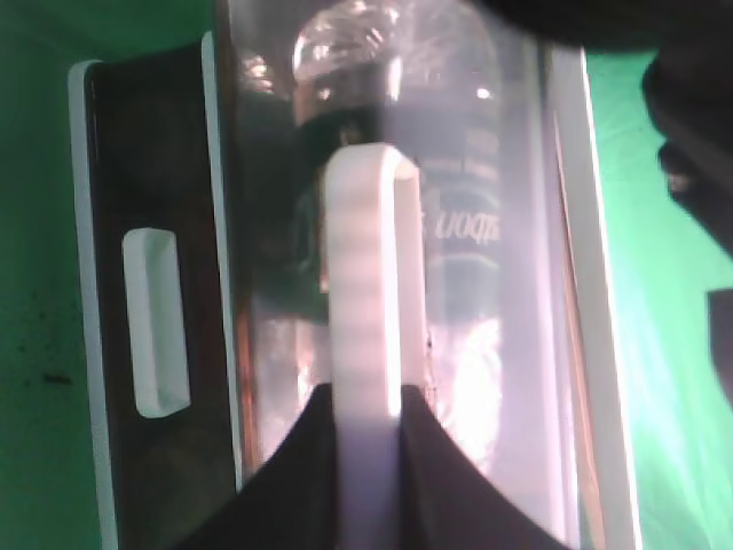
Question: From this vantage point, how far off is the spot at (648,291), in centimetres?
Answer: 41.5 cm

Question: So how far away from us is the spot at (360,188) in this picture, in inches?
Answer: 3.9 in

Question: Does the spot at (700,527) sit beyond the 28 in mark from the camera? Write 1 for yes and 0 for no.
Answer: 0

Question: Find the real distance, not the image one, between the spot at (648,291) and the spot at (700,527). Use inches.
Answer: 6.4 in

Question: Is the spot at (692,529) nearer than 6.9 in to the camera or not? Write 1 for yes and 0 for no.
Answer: 0

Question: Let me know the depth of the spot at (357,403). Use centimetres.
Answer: 9.7 cm

